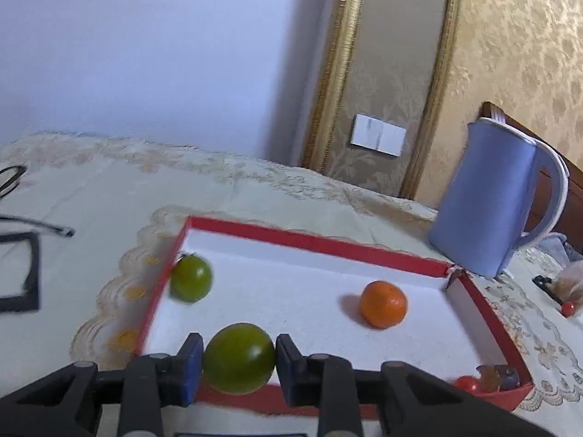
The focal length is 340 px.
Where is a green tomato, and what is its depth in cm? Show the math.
Pixel: (239, 358)
Edge pixels: (237, 395), (241, 322)
Size in the image = √((241 - 237)² + (395 - 322)²) = 73 px
True size ≈ 3.1 cm
Depth = focal length · true size / size in the image = 340 · 3.1 / 73 = 14.4 cm
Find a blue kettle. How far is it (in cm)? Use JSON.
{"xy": [495, 206], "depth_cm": 39.7}
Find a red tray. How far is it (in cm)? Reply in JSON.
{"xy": [315, 238], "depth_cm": 34.2}
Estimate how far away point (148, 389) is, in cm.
8.2
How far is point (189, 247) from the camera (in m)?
0.34
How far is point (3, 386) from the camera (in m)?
0.16
